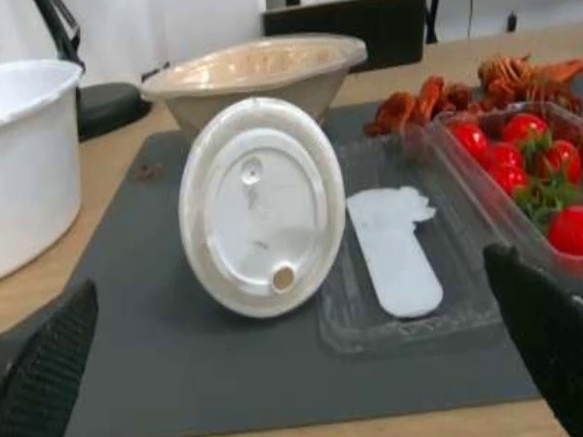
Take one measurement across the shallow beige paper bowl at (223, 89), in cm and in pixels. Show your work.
Real span ≈ 17.9 cm
Opposite edges: (146, 99), (346, 74)
Span in pixels = √((346 - 146)² + (99 - 74)²) = 202 px
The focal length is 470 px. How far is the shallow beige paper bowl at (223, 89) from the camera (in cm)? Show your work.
Depth = focal length · real span / span in pixels = 470 · 17.9 / 202 = 41.6 cm
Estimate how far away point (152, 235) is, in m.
0.369
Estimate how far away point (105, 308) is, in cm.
30.0
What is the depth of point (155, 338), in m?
0.269
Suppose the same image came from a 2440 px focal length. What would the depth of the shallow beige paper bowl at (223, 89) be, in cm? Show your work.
Depth = focal length · real span / span in pixels = 2440 · 17.9 / 202 = 216.2 cm
